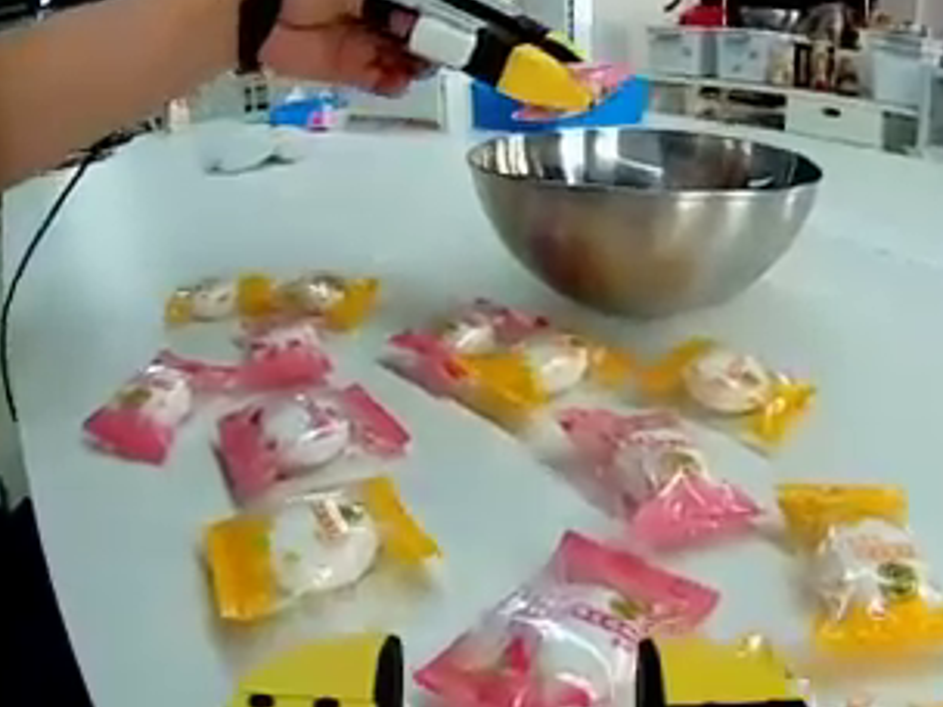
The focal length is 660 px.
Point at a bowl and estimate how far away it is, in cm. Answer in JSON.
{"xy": [643, 221], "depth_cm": 28.1}
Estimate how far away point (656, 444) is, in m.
0.23
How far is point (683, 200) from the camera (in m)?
0.27
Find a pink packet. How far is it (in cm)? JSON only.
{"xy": [531, 680], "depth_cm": 14.2}
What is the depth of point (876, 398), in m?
0.28
